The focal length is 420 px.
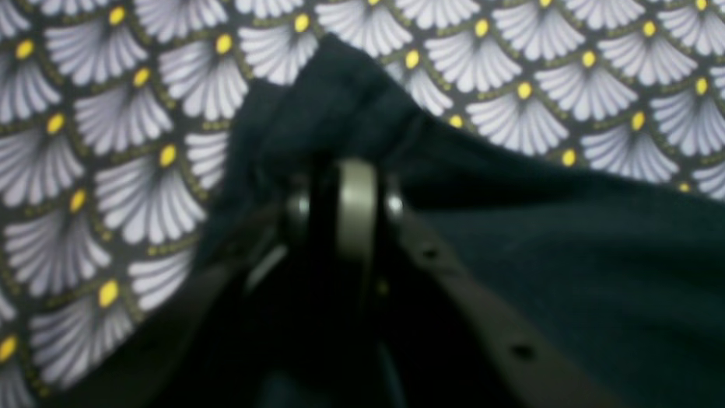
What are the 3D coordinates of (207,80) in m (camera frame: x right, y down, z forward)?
(-0.063, -0.050, 0.167)

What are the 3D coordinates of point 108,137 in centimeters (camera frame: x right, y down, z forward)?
(-9.9, -2.6, 15.8)

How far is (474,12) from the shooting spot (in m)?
0.187

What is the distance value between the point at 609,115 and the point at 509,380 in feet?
0.540

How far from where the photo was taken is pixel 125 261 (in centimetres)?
14.6

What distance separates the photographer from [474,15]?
0.187m

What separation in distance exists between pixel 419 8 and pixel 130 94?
0.411ft

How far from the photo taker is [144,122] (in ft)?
0.528

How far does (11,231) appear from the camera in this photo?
144 mm

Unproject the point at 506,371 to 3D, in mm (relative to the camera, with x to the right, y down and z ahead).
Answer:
(20, 24, 60)

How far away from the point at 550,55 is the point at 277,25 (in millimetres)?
117

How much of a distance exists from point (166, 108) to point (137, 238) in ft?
0.173

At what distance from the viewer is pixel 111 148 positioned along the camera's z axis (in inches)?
6.15

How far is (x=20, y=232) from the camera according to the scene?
144 mm

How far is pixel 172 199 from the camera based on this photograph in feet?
0.506

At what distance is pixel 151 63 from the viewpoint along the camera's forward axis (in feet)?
0.547
